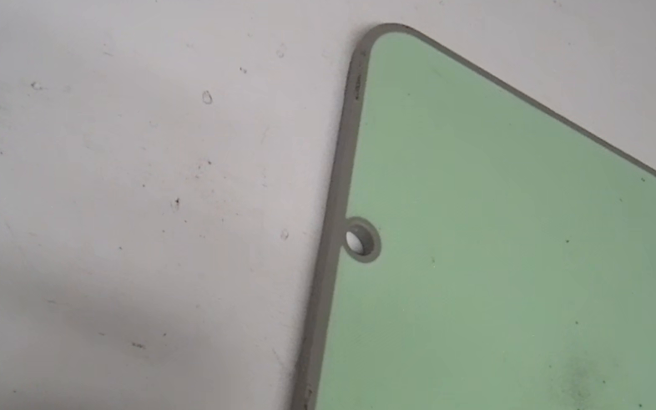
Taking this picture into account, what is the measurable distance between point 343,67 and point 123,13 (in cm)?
9.6

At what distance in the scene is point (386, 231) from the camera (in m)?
0.228

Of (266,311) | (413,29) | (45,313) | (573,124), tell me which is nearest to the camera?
(45,313)

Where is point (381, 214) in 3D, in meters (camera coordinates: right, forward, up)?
(0.020, 0.232, -0.005)

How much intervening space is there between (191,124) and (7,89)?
63 millimetres

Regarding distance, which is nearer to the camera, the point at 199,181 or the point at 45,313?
the point at 45,313

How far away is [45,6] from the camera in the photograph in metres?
0.206

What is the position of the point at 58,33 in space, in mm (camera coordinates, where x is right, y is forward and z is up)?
(-98, 204, 57)

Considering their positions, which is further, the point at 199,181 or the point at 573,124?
the point at 573,124

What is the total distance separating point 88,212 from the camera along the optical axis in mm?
179

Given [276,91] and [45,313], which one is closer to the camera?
[45,313]

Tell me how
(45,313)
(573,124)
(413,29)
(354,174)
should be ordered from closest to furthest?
(45,313) < (354,174) < (413,29) < (573,124)

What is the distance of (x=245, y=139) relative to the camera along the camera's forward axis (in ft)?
0.731

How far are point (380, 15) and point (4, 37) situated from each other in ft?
0.563

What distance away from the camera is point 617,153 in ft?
1.078

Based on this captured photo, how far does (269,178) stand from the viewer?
22.0 centimetres

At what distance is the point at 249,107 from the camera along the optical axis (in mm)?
231

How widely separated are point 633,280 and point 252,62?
8.08 inches

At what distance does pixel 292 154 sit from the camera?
23.1cm

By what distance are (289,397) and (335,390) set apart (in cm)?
1.6

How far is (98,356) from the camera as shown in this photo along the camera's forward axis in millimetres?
160

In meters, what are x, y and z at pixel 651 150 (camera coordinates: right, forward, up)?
(0.185, 0.360, 0.026)

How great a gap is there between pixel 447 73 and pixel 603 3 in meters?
0.179
